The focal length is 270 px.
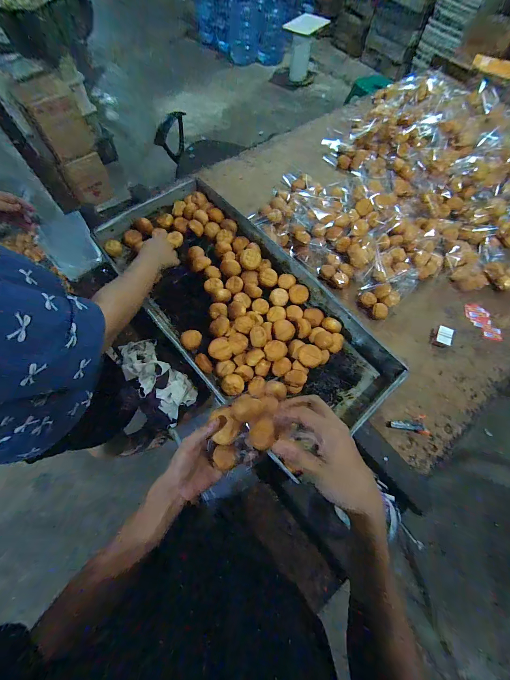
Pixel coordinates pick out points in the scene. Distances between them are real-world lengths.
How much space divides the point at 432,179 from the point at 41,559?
2204mm

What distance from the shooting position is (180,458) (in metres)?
0.414

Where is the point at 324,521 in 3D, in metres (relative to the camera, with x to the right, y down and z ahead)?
(0.150, 0.389, 0.588)

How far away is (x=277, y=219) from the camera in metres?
0.899

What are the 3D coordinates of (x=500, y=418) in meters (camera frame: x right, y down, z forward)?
(1.257, 0.403, 1.405)

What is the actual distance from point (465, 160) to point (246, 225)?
2.550ft

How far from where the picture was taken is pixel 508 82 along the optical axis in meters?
1.306

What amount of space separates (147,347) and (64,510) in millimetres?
1178

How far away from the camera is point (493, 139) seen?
982 mm

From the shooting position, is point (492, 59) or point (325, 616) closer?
point (325, 616)

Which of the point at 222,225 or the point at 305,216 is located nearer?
the point at 222,225

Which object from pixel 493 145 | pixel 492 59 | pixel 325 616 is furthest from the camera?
pixel 492 59

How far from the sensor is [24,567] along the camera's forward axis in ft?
3.745

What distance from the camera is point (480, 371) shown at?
76.6 centimetres

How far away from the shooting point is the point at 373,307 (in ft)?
2.631

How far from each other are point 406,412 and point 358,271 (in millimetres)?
424

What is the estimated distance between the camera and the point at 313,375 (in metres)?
0.681

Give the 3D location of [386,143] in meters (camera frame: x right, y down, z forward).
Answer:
(0.505, -0.754, 1.055)

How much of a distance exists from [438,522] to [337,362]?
1.354 feet

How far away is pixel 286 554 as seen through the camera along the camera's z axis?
58.6cm

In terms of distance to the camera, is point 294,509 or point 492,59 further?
point 492,59

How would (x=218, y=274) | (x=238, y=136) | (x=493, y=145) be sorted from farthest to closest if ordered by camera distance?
(x=238, y=136), (x=493, y=145), (x=218, y=274)

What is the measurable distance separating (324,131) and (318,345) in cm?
102.9
